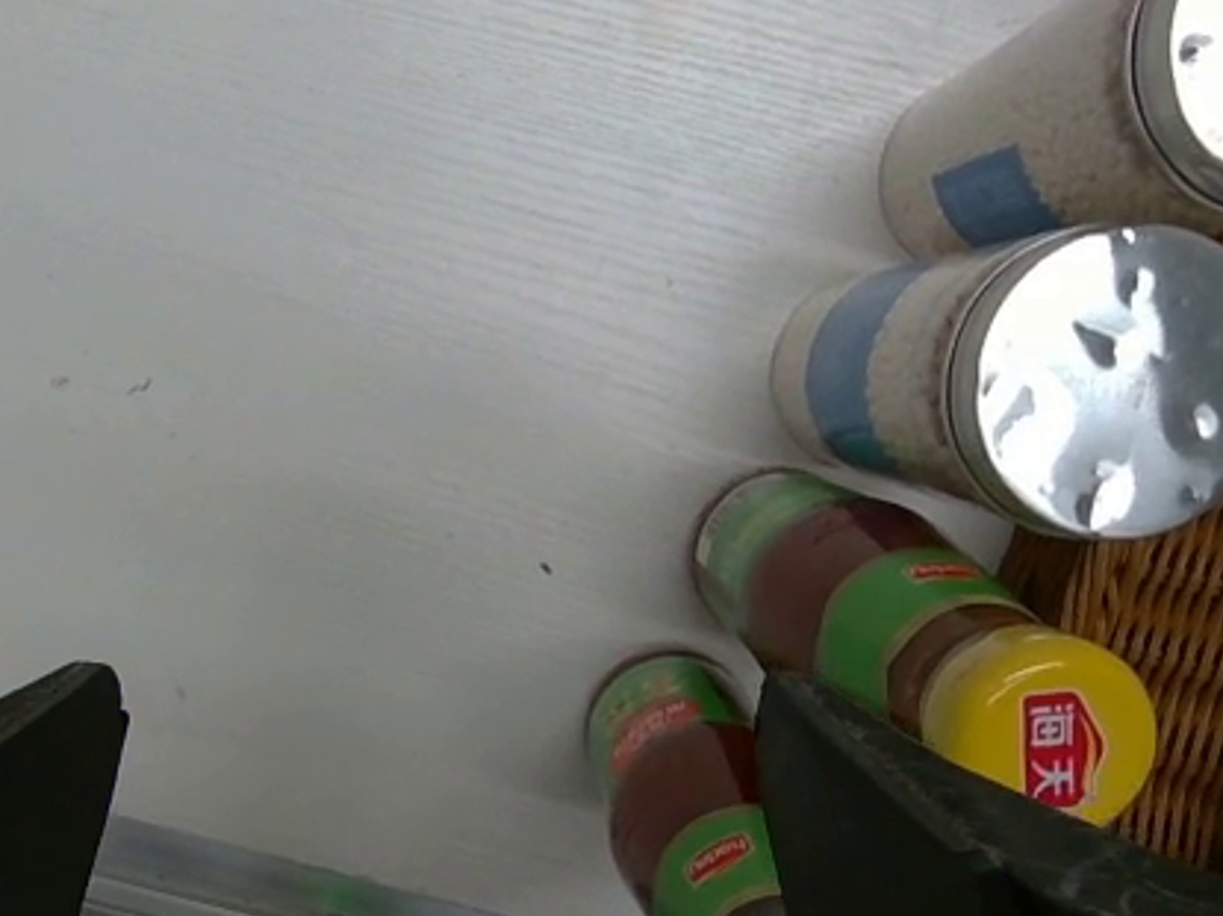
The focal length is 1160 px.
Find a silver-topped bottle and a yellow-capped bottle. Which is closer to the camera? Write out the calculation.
Silver-topped bottle: at (1080, 381), depth ≈ 20.6 cm
Yellow-capped bottle: at (667, 726), depth ≈ 29.4 cm
Depths: 20.6 < 29.4
Closer to the camera: silver-topped bottle
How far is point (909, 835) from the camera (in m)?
0.096
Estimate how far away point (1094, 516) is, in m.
0.210
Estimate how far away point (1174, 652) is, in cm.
36.0
